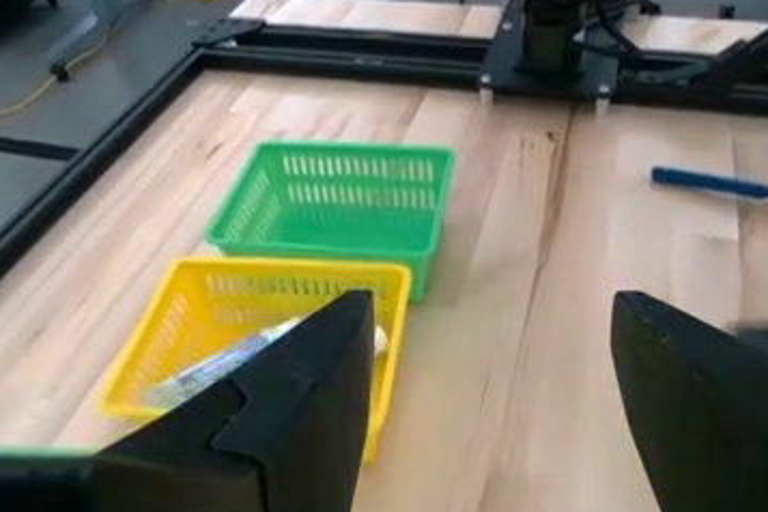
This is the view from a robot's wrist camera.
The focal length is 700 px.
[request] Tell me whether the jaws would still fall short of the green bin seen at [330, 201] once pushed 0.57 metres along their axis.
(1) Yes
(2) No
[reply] (2) No
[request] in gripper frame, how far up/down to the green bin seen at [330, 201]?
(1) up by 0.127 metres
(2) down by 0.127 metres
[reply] (2) down by 0.127 metres
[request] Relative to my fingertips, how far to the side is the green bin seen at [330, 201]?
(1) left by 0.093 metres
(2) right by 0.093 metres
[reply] (1) left by 0.093 metres
